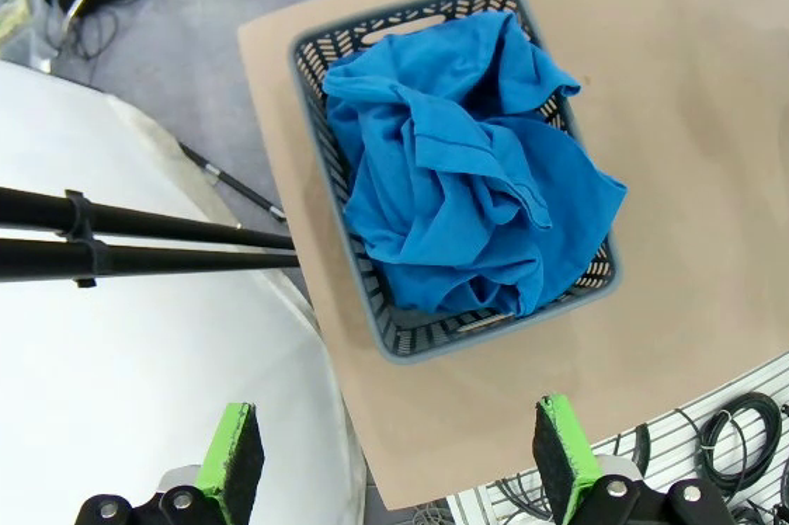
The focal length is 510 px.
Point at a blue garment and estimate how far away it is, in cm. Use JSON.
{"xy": [463, 169], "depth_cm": 33.7}
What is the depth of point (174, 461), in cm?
57.2
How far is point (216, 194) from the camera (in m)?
1.42
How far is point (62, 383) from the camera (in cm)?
48.6
